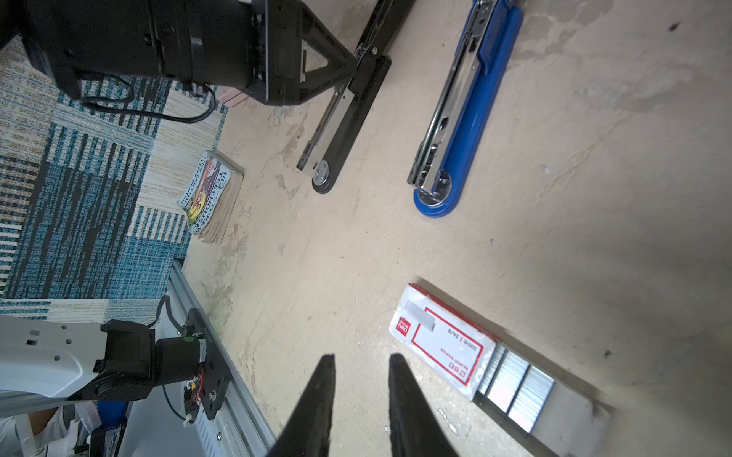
Query: How far is the flat white red-labelled box seen at (439, 344) from me, looking through this camera? Give it in inches. No need to be exact. Answer in a sentence.
Result: The flat white red-labelled box seen at (439, 344) sits about 7 in away.
Query: how far is the black metal stapler seen at (343, 130) from the blue metal stapler seen at (465, 118) in real life
Give it in inches. No need to be exact. Tell me briefly.
Result: Somewhere around 5 in.
Query: Camera-wise, the black metal stapler seen at (343, 130) or the grey staple strips seen at (515, 387), which is closer? Answer in a sentence.
Result: The grey staple strips are the nearer one.
Query: How much distance separates the camera from pixel (177, 250)? Give it in inches. No need to be exact. Tell me briefly.
Result: About 26 in.
Query: checking depth order, pixel (195, 268) or the blue metal stapler seen at (465, 118) nearer the camera? Answer in a sentence.
Result: That would be the blue metal stapler seen at (465, 118).
Query: Does the camera see pixel (457, 39) from a shorter distance than pixel (596, 82)? Write 1 for yes and 0 for no.
Result: 0
Query: Between pixel (354, 340) and pixel (174, 419), which is nearer the lens? Answer in a sentence.
Result: Pixel (354, 340) sits closer.
Query: From where this photo was taken, how far away is pixel (230, 122)? Give it in inches. No need to be exact. Answer in a sentence.
Result: It's roughly 22 in from the lens.
